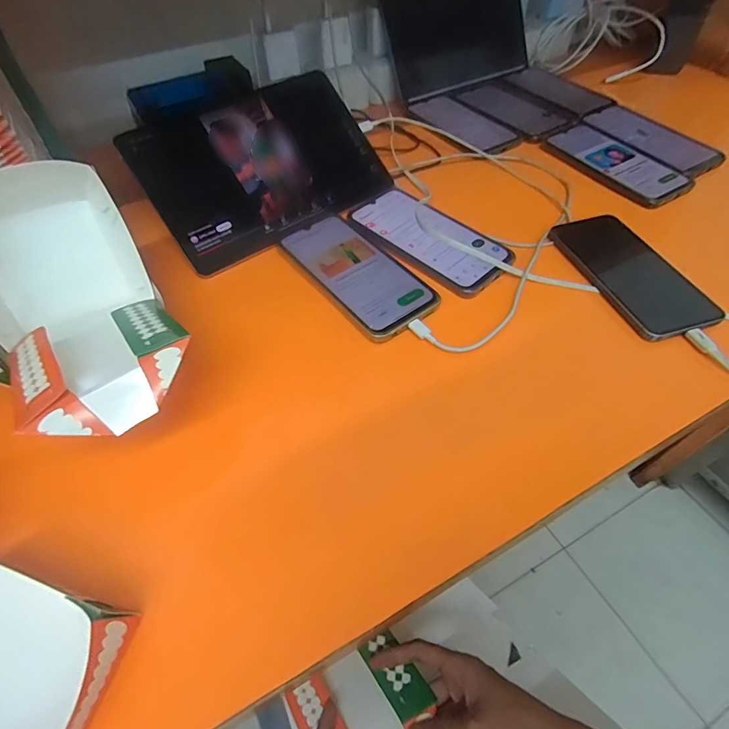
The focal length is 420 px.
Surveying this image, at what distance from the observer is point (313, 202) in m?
0.461

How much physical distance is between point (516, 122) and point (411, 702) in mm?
700

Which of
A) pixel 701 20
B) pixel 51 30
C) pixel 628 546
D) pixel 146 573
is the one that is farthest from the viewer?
pixel 628 546

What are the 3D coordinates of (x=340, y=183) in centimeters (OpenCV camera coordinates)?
(-2.7, -20.3, 47.5)

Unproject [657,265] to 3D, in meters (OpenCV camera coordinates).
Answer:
(0.280, -0.094, 0.405)

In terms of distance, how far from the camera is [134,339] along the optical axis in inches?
10.86

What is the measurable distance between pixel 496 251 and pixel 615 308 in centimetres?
12.0

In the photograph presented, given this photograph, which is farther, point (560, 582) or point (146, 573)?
point (560, 582)

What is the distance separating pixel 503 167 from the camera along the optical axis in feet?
1.704

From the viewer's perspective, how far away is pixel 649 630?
0.912m

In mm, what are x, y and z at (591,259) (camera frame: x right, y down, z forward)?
(230, -106, 429)

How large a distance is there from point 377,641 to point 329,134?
532mm

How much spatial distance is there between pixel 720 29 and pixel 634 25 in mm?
118

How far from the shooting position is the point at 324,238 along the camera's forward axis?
435 mm

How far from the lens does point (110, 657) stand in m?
0.213

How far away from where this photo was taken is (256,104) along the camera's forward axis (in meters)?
0.462

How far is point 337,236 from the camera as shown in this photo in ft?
1.434

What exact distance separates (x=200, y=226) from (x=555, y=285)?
1.158 feet

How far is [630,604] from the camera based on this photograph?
37.14 inches

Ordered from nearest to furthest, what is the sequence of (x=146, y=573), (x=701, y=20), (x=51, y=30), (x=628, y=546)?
1. (x=146, y=573)
2. (x=51, y=30)
3. (x=701, y=20)
4. (x=628, y=546)

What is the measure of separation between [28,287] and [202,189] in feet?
0.607

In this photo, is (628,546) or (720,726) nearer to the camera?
(720,726)
